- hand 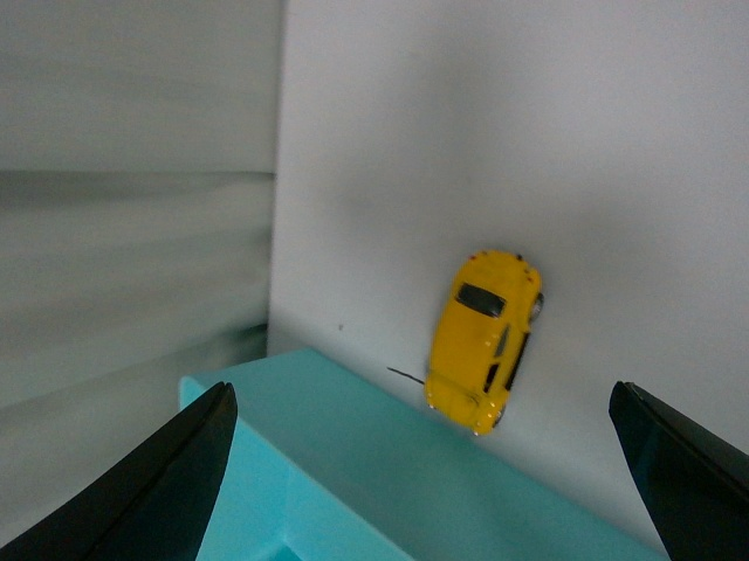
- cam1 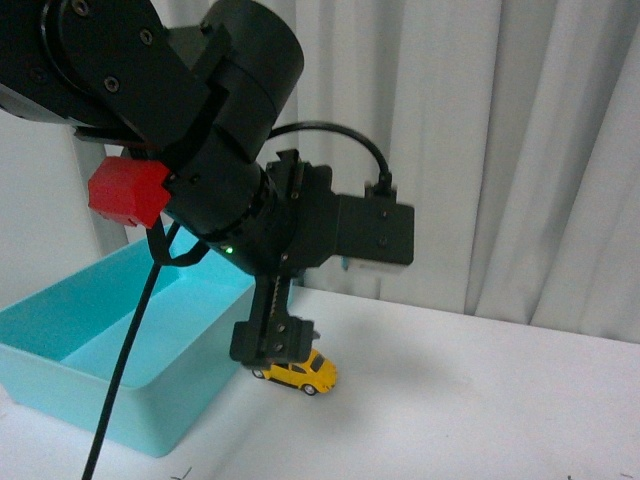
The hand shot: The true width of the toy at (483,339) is 5cm.
